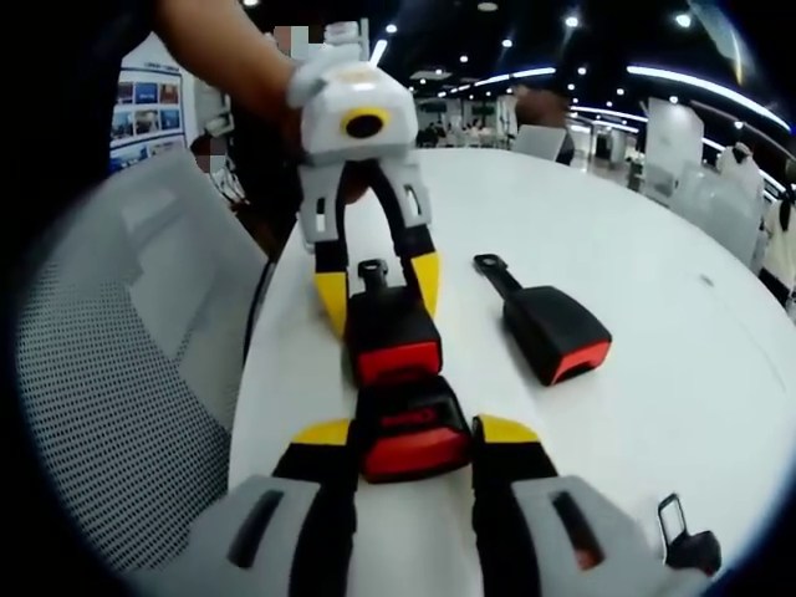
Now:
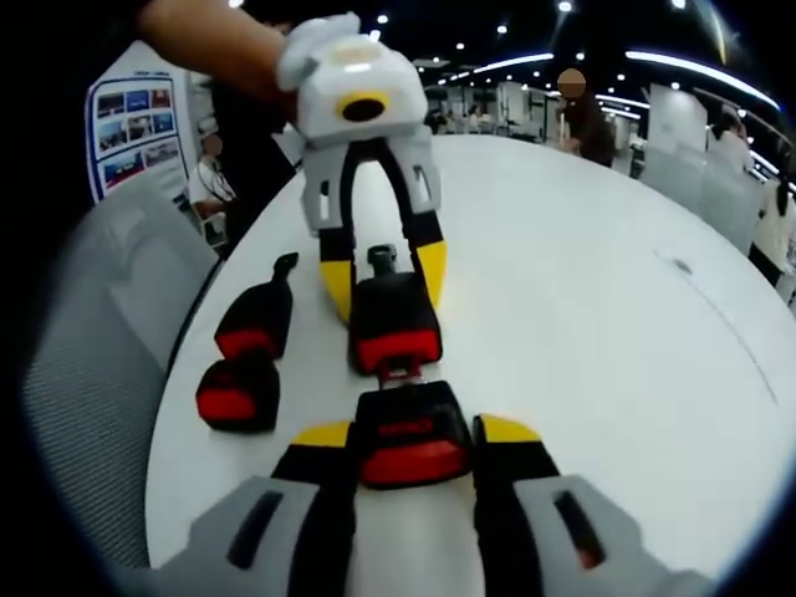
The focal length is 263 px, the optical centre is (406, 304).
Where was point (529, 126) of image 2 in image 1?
[528, 139]
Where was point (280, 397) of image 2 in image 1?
hidden
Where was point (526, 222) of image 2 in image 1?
[587, 239]
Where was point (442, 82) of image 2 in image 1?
[442, 95]
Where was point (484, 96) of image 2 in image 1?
[483, 109]
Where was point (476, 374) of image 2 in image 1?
[616, 372]
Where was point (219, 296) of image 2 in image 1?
[287, 302]
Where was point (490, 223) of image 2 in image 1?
[560, 239]
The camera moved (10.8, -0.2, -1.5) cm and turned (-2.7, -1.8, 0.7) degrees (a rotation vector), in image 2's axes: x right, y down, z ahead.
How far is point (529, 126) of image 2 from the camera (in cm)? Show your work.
Same point in image 1: (528, 139)
Lens distortion: too large to triangulate
Depth by eye ≈ 401.1 cm
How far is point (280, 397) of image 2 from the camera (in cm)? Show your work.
Same point in image 1: hidden, so can't triangulate
Depth by eye ≈ 14.4 cm
